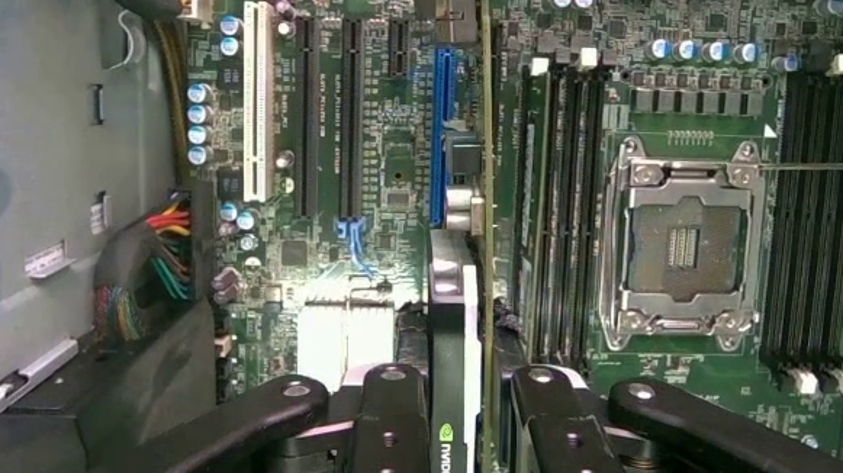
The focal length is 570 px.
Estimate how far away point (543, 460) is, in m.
0.079
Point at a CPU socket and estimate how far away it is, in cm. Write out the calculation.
Location: (682, 219)
Edges: (679, 334), (684, 160)
Span in the image = sqrt((684 - 679)^2 + (334 - 160)^2) = 174 px
Real span ≈ 8.3 cm
Depth = focal length * real span / span in the image = 570 * 8.3 / 174 = 27.2 cm
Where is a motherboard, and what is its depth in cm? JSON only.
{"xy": [676, 61], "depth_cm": 26.0}
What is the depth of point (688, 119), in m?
0.263
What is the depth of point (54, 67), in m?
0.174
